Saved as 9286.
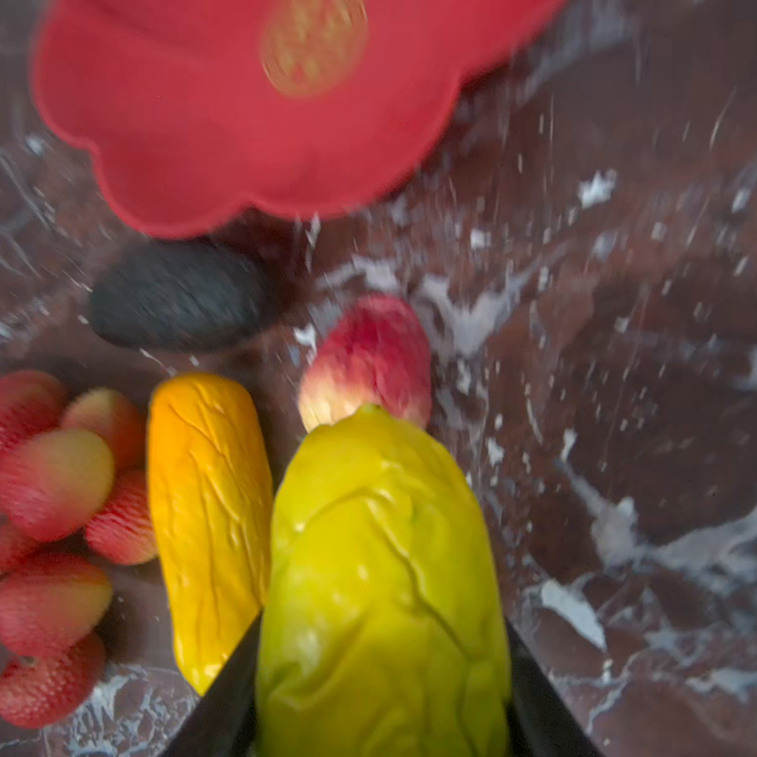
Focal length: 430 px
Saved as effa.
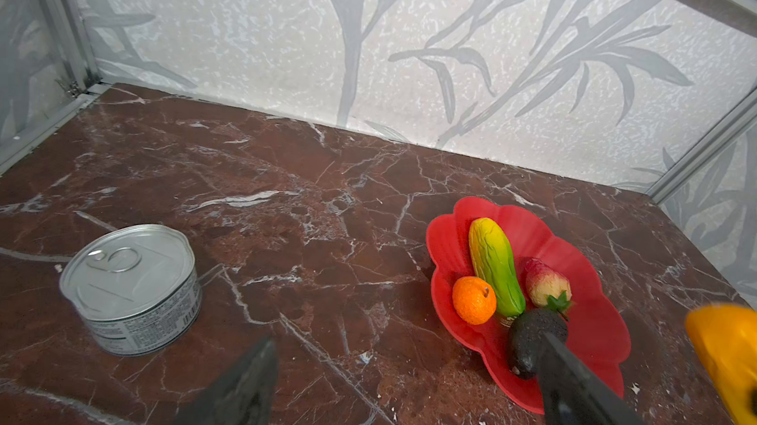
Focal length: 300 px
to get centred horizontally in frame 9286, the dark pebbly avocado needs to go right.
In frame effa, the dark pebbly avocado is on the right.
